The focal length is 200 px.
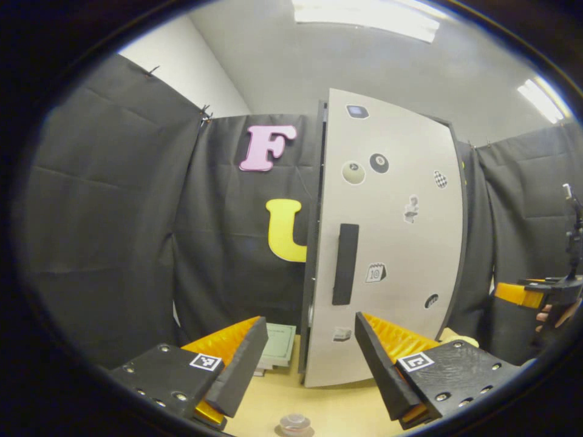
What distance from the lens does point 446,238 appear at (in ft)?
1.195

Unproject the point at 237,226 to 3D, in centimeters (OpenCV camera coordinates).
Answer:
(-27.6, 4.6, 95.5)

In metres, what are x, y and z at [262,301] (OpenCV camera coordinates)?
(-0.154, 0.471, 0.890)

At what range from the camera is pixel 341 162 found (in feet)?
1.294

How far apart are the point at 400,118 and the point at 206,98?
2103 millimetres

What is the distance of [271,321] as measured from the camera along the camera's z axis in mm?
879

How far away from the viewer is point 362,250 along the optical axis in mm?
378

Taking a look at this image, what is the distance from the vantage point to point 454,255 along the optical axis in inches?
14.08

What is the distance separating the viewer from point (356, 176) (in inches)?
15.35

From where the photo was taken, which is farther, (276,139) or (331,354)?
(276,139)

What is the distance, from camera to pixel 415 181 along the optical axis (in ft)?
1.250

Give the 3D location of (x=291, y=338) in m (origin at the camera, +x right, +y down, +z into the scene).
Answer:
(-0.015, 0.542, 0.633)

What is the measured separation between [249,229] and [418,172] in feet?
2.585

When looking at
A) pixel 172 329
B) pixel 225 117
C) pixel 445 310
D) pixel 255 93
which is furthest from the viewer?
pixel 255 93

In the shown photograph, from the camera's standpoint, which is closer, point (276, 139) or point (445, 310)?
point (445, 310)

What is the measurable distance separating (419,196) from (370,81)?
7.695 feet

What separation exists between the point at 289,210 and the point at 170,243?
0.681 metres

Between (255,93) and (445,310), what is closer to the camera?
(445,310)

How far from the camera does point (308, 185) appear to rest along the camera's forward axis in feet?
3.161

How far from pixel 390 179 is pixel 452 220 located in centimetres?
21.4

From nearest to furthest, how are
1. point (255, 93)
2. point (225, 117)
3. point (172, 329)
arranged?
point (172, 329) → point (225, 117) → point (255, 93)

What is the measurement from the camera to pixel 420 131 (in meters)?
0.392

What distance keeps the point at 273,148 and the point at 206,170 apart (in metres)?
0.413
